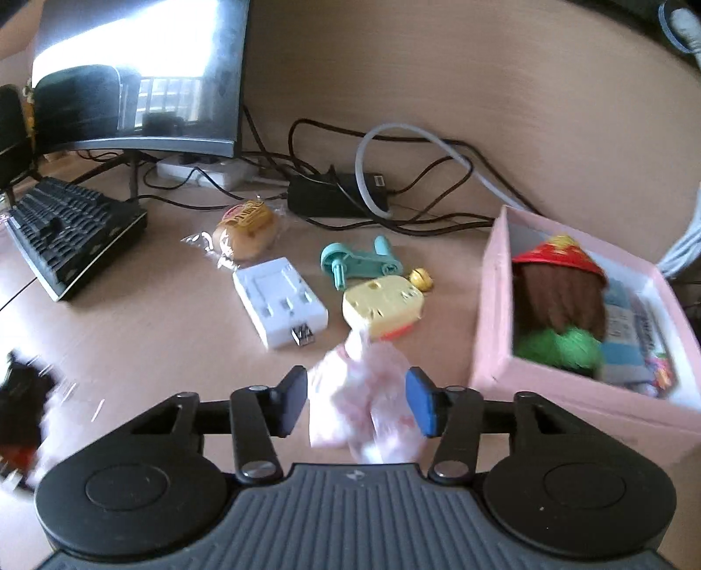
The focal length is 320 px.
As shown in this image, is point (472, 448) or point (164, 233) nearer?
point (472, 448)

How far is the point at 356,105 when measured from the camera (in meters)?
0.344

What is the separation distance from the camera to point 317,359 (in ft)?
0.719

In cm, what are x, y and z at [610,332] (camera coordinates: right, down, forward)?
(19.1, 2.6, 19.5)

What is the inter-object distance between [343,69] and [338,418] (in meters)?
0.362

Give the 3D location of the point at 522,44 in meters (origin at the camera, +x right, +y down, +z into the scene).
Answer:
(0.166, -0.252, 0.227)

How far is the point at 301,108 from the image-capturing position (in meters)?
0.370

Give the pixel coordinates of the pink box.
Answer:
(491, 351)

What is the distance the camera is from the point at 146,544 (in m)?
0.033

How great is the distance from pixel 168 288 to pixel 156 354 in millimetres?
76

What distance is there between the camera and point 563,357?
17.0cm

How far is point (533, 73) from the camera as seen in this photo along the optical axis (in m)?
0.242

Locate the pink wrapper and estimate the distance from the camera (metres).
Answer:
[364, 395], 0.175 metres

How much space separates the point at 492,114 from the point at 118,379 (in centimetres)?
41.1

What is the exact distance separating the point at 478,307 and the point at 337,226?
17.1 cm

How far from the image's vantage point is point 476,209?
1.185ft

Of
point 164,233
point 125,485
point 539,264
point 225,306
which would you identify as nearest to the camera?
point 125,485

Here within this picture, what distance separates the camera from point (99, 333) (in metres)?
0.213
